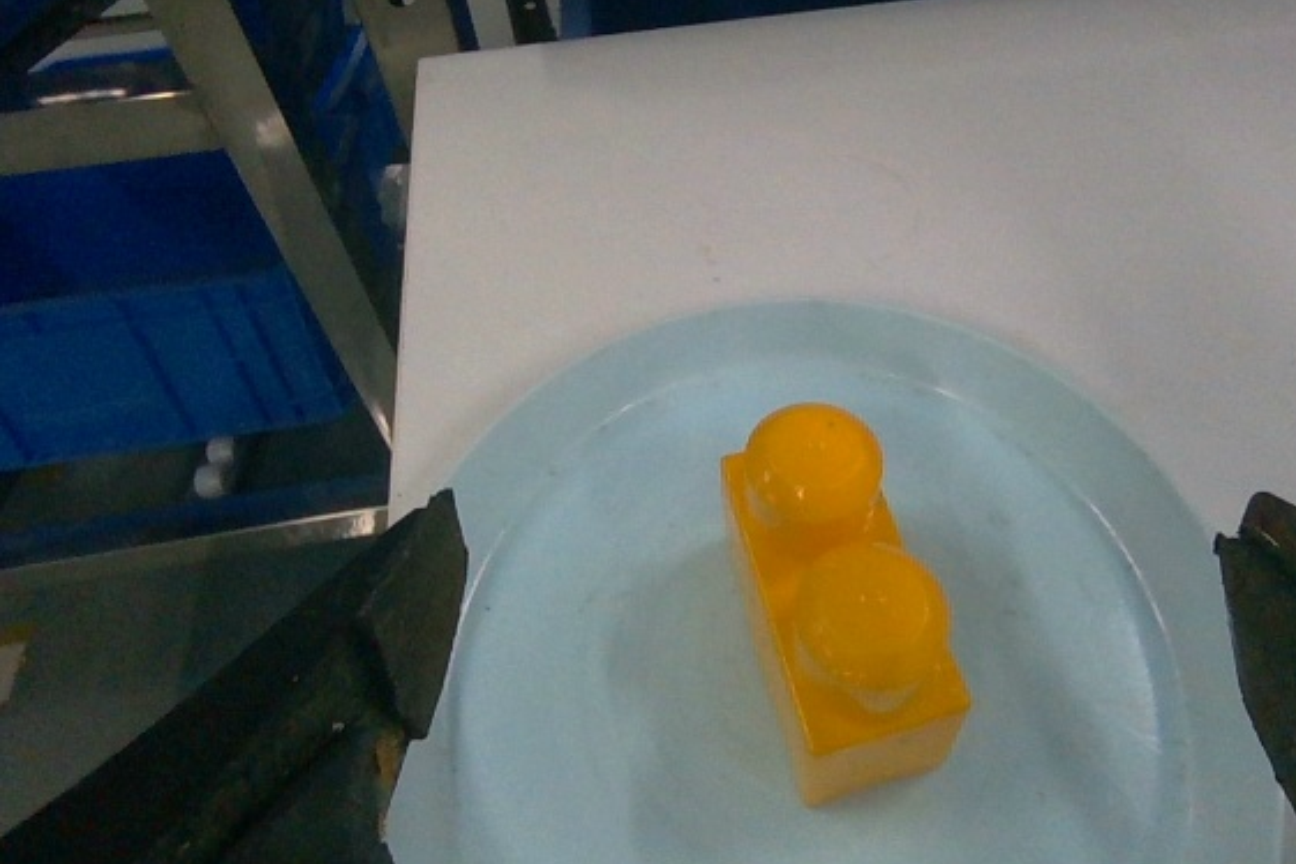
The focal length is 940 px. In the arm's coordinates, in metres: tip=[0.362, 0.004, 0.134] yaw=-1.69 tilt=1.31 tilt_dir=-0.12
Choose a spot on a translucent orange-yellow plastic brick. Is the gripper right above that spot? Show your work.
Translucent orange-yellow plastic brick: pixel (844, 601)
Going straight down, the gripper lands at: (821, 791)
Error right in the image ~ 0.004 m
Error up in the image ~ 0.022 m
Image right, in the arm's axes = (cos(yaw), sin(yaw)) = (cos(-1.69), sin(-1.69)) = (-0.119, -0.993)
Image up, in the arm's axes = (-sin(yaw), cos(yaw)) = (0.993, -0.119)
Move = error right * image right + error up * image up = 0.004 * (-0.119, -0.993) + 0.022 * (0.993, -0.119) = (0.021, -0.007) m
New position = tip + move = (0.362, 0.004) + (0.021, -0.007) = (0.383, -0.003) m
Distance to move = sqrt(0.021**2 + (-0.007)**2) = 0.022 m
Lined up (within 0.02 m)? 0.022 >= 0.02, so no
